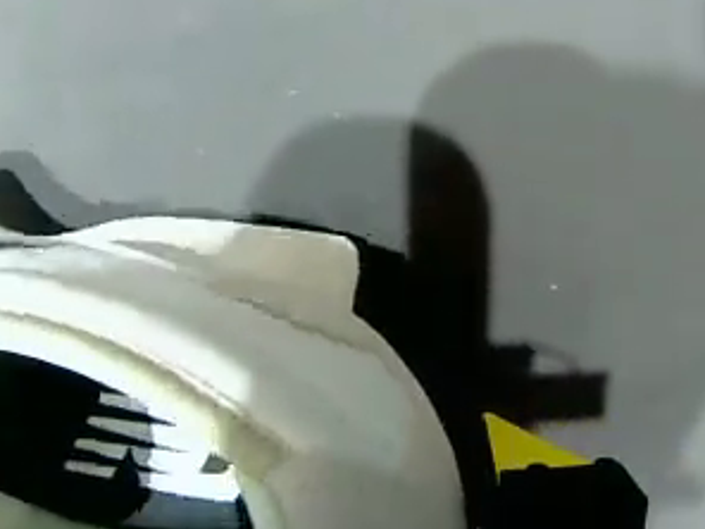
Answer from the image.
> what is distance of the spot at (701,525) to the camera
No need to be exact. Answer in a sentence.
From where the picture was taken, the spot at (701,525) is about 14 cm away.
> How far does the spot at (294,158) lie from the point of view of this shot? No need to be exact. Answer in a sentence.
The distance from the camera to the spot at (294,158) is 15 cm.
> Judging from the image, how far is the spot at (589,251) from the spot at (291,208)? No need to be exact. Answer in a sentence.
The distance from the spot at (589,251) to the spot at (291,208) is 9 cm.
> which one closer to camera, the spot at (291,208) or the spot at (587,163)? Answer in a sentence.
Checking the spot at (291,208) against the spot at (587,163), the one with less depth is the spot at (587,163).
